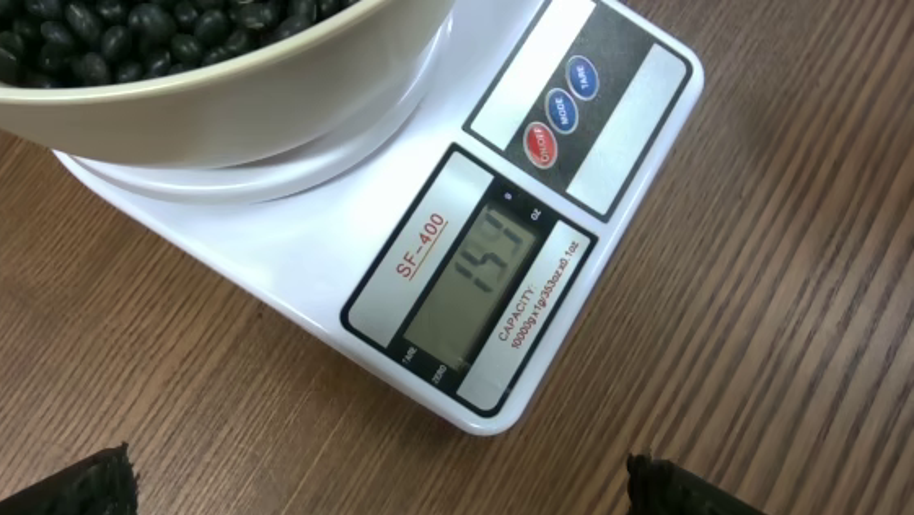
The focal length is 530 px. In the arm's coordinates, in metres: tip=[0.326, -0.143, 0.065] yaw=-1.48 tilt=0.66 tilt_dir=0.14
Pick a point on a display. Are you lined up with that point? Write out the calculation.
Display: pixel (483, 279)
Going straight down, the gripper lands at: (400, 447)
Offset right in the picture ≈ 0.026 m
Offset up in the picture ≈ 0.052 m
Picture right, in the arm's axes = (cos(yaw), sin(yaw)) = (cos(-1.48), sin(-1.48)) = (0.091, -0.996)
Picture up, in the arm's axes = (-sin(yaw), cos(yaw)) = (0.996, 0.091)
Move = offset right * picture right + offset up * picture up = 0.026 * (0.091, -0.996) + 0.052 * (0.996, 0.091) = (0.054, -0.021) m
New position = tip + move = (0.326, -0.143) + (0.054, -0.021) = (0.380, -0.164) m
Length of the move = sqrt(0.054^2 + (-0.021)^2) = 0.058 m
Lined up (within 0.02 m)? 0.058 >= 0.02, so no
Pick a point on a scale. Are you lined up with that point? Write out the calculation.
Scale: pixel (279, 228)
Going straight down, the gripper lands at: (400, 447)
Offset right in the picture ≈ -0.036 m
Offset up in the picture ≈ 0.066 m
Picture right, in the arm's axes = (cos(yaw), sin(yaw)) = (cos(-1.48), sin(-1.48)) = (0.091, -0.996)
Picture up, in the arm's axes = (-sin(yaw), cos(yaw)) = (0.996, 0.091)
Move = offset right * picture right + offset up * picture up = -0.036 * (0.091, -0.996) + 0.066 * (0.996, 0.091) = (0.062, 0.042) m
New position = tip + move = (0.326, -0.143) + (0.062, 0.042) = (0.388, -0.101) m
Length of the move = sqrt(0.062^2 + 0.042^2) = 0.075 m
Lined up (within 0.02 m)? 0.075 >= 0.02, so no
